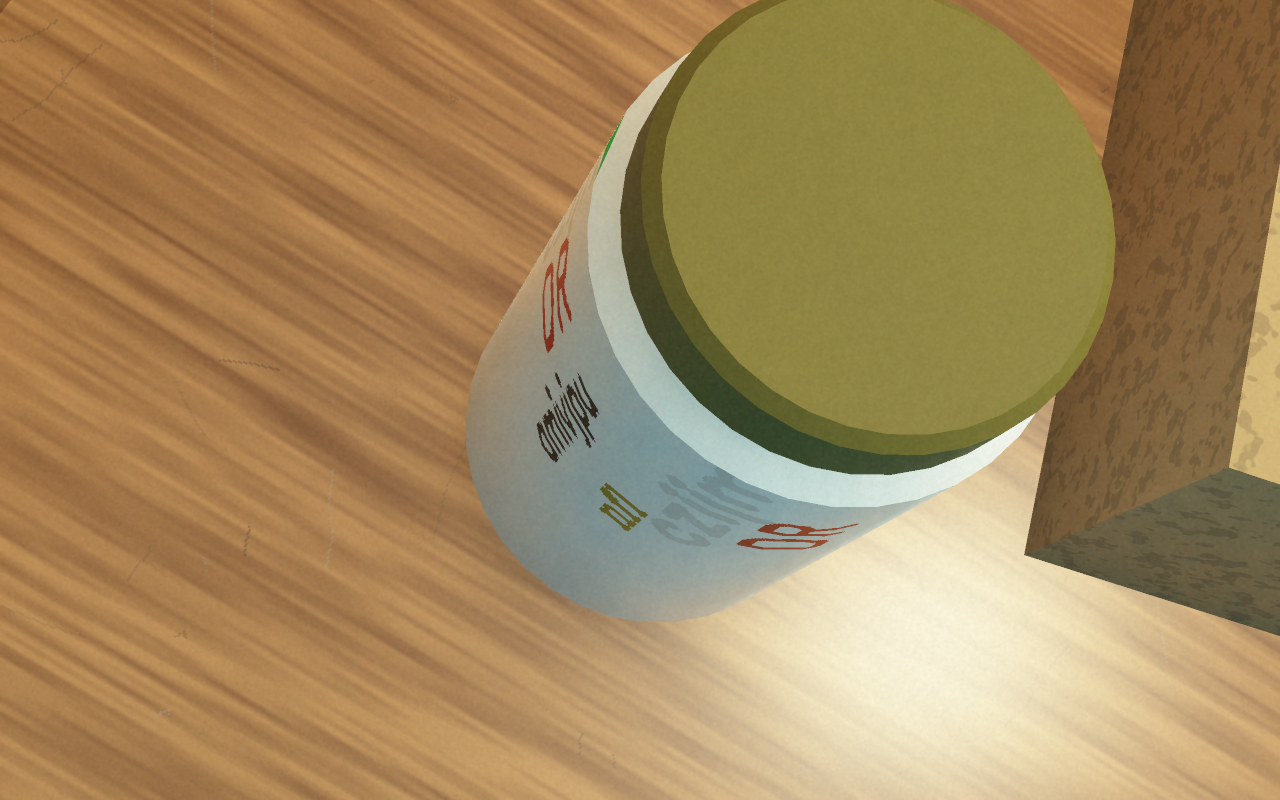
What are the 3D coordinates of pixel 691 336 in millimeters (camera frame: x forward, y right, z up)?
(237, 6, 7)

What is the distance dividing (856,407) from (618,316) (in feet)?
0.111

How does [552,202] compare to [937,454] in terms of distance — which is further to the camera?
[552,202]

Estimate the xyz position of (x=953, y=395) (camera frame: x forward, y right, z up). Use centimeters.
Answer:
(24.1, 3.7, 0.1)

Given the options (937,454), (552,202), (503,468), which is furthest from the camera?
(552,202)

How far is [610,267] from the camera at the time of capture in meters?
0.254

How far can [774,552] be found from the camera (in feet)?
0.941

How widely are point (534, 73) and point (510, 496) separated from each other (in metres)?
0.091

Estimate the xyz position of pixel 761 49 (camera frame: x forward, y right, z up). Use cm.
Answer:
(24.7, 1.5, 4.3)

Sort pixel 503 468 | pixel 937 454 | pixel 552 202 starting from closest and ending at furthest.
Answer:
pixel 937 454 < pixel 503 468 < pixel 552 202

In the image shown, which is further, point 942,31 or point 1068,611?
point 1068,611

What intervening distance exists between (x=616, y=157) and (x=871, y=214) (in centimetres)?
3.5

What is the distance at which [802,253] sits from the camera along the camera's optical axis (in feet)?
0.792

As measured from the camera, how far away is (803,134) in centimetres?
24.5

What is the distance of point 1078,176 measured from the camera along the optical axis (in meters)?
0.253

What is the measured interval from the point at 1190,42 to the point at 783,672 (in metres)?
0.138

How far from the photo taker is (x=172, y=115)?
1.178ft

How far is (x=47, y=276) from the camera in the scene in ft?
1.138

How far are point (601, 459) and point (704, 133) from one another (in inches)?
2.24

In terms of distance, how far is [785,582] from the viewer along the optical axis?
0.364m

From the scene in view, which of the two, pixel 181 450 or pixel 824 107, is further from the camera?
pixel 181 450

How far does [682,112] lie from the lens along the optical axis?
24.2 centimetres

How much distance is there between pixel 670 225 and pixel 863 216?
0.024m
